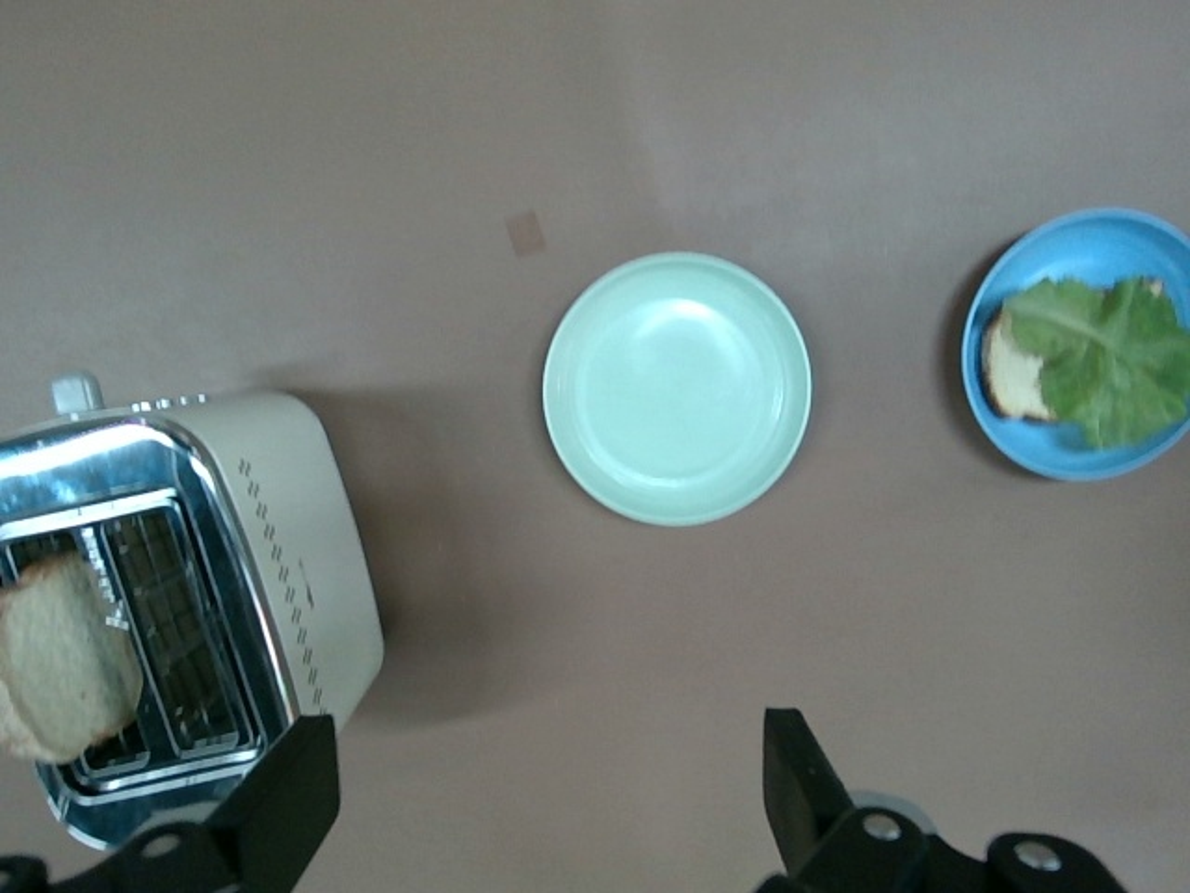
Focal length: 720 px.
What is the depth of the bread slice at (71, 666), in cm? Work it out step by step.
True size: about 10.6 cm
Opposite edges: (71, 557), (71, 759)
Size in the image = 759 - 557 = 202 px
Distance from the camera = focal length * true size / size in the image = 720 * 10.6 / 202 = 37.8 cm
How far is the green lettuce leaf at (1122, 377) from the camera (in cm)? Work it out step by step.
True size: about 13.1 cm
Opposite edges: (1074, 282), (1151, 435)
Size in the image = sqrt((1151 - 1074)^2 + (435 - 282)^2) = 171 px
Distance from the camera = focal length * true size / size in the image = 720 * 13.1 / 171 = 55.2 cm
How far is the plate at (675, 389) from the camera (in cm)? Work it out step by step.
True size: about 20.3 cm
Opposite edges: (676, 253), (676, 525)
Size in the image = 525 - 253 = 272 px
Distance from the camera = focal length * true size / size in the image = 720 * 20.3 / 272 = 53.7 cm
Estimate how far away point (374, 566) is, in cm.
57.4
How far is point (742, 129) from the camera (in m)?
0.529
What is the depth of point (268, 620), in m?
0.400
